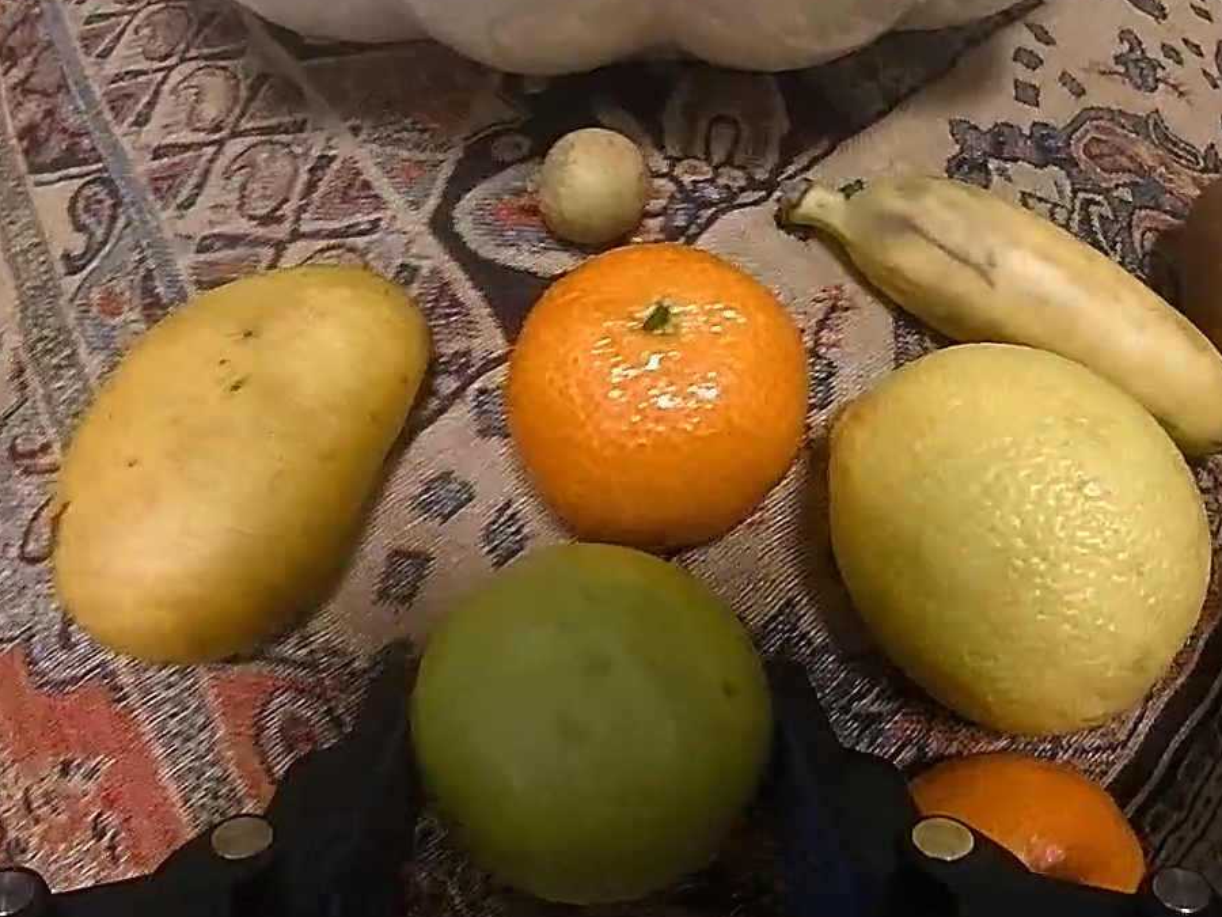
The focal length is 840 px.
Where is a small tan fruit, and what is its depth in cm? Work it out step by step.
Pixel: (596, 184)
Opposite edges: (541, 166), (645, 210)
Size in the image = √((645 − 541)² + (210 − 166)²) = 113 px
Real size ≈ 2.2 cm
Distance = focal length × real size / size in the image = 840 × 2.2 / 113 = 16.4 cm
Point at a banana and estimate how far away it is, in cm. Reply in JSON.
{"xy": [1019, 304], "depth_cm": 13.7}
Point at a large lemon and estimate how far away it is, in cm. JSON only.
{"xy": [1019, 554], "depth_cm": 9.2}
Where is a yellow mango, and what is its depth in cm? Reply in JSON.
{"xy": [232, 458], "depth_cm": 11.2}
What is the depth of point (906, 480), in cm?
10.4
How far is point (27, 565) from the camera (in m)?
0.135
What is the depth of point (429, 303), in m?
0.157
